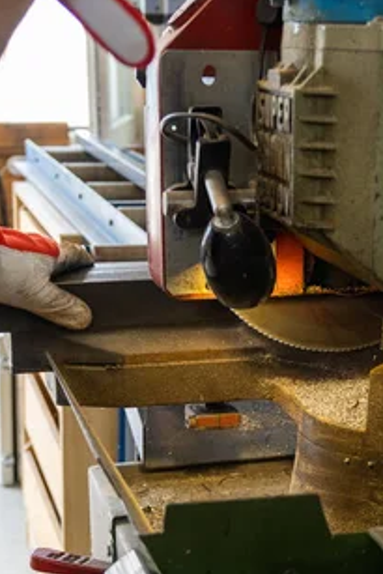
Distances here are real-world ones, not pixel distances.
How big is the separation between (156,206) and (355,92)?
341 millimetres

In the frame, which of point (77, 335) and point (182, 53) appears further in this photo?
point (77, 335)

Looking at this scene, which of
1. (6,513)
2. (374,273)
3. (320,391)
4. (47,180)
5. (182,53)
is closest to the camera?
(374,273)

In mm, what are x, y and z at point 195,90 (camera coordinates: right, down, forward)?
(4, -204, 935)

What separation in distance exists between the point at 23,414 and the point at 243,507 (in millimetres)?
2064

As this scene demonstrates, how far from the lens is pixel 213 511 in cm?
70

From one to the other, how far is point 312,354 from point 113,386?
0.81 ft

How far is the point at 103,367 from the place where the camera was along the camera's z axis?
3.64 feet

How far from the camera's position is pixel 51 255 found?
1.17m

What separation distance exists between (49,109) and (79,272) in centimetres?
297

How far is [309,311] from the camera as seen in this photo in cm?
114

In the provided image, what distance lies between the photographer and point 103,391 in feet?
3.64

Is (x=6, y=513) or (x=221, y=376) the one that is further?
(x=6, y=513)

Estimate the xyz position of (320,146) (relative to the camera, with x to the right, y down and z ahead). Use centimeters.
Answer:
(11, -12, 74)

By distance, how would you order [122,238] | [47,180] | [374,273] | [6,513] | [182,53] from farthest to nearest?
[6,513] → [47,180] → [122,238] → [182,53] → [374,273]

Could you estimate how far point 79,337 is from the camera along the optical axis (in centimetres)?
115

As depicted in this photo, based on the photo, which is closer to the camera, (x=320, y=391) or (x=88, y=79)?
(x=320, y=391)

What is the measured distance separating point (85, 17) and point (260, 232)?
305mm

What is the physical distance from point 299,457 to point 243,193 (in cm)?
33

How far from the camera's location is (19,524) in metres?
2.88

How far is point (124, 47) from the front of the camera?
2.00 ft

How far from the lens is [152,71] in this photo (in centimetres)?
96

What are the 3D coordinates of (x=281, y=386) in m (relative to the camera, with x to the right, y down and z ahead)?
(0.11, 0.12, 1.12)
